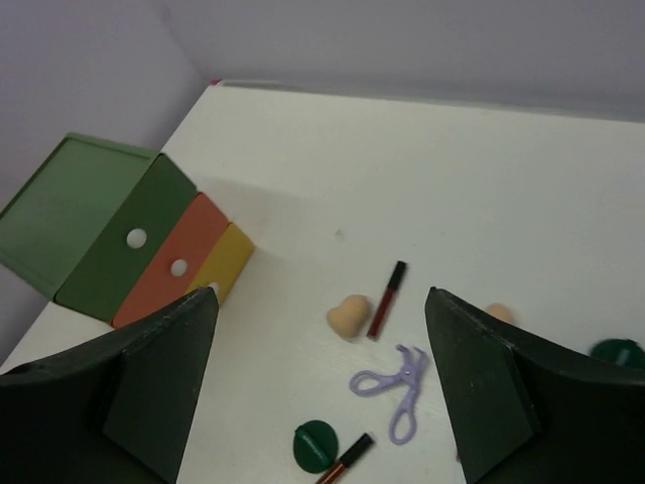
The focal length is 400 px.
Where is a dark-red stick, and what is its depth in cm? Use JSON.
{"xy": [388, 299], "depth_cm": 48.2}
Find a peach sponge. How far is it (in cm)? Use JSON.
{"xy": [348, 315], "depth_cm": 47.1}
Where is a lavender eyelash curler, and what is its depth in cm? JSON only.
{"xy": [408, 371], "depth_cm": 43.5}
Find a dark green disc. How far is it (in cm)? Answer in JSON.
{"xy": [317, 444], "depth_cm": 42.8}
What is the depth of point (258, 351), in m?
0.517
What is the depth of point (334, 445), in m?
0.426
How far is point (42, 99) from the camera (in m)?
0.666
